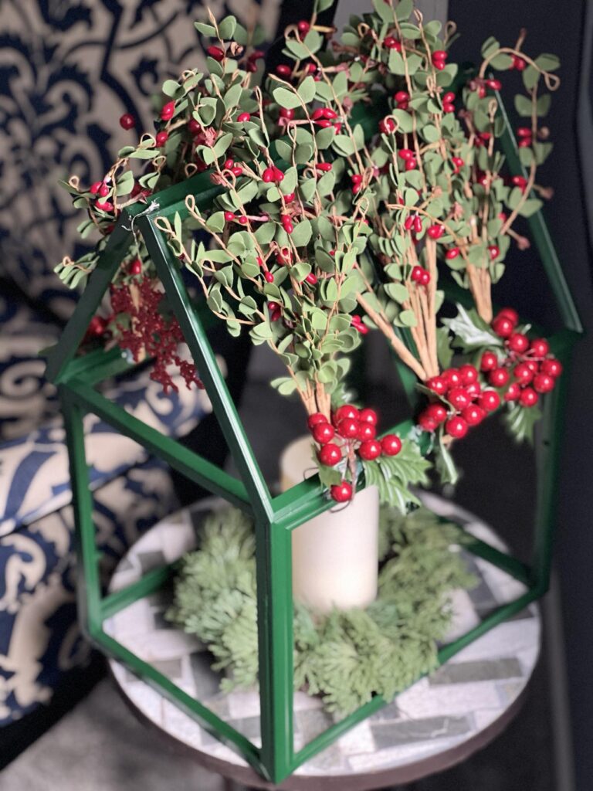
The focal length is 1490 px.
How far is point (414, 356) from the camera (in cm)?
118.1
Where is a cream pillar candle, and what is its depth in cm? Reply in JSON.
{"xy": [332, 544], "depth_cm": 125.0}
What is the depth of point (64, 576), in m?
1.513
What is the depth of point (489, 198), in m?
1.218
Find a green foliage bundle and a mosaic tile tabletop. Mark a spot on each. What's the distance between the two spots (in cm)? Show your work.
Green foliage bundle: at (333, 636), depth ≈ 124.3 cm
Mosaic tile tabletop: at (377, 735), depth ≈ 122.5 cm
Difference in the image plane ≈ 8.7 cm
Depth difference = 124.3 - 122.5 = 1.8 cm
Distance = √(difference in the image plane² + depth difference²) = √(8.7² + 1.8²) = 8.9 cm
